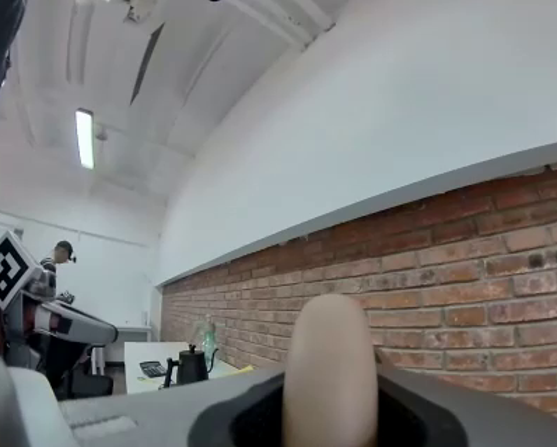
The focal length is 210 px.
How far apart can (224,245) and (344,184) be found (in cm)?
82.8

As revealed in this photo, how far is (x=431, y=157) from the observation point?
42.3 cm

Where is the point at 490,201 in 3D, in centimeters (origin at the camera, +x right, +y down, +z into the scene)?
(52.7, -8.4, 38.0)

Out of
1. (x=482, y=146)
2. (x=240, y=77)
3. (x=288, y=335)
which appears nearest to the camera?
(x=482, y=146)

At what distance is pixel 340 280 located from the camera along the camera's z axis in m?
0.69

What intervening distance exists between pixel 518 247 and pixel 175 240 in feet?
9.16

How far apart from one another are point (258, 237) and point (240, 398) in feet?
2.89

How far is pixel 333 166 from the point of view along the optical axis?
687 millimetres

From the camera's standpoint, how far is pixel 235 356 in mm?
1117

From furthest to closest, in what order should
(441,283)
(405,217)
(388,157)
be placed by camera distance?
(405,217), (388,157), (441,283)

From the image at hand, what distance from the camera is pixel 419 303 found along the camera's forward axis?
0.46 m

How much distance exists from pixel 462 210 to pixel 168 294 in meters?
3.45

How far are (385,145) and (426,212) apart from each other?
22.7 cm

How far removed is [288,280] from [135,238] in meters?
3.54

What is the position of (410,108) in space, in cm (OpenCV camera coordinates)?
(35.2, -34.5, 50.9)

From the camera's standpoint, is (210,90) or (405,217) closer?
(405,217)

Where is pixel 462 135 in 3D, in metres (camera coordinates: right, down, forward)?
(0.406, -0.229, 0.372)

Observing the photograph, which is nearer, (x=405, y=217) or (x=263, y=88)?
(x=405, y=217)

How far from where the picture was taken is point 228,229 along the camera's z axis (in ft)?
4.08

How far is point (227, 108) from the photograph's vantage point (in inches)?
86.64

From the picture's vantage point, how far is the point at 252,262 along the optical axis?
120.3 cm

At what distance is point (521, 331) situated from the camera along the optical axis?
0.23 meters

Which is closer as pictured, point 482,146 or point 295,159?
point 482,146
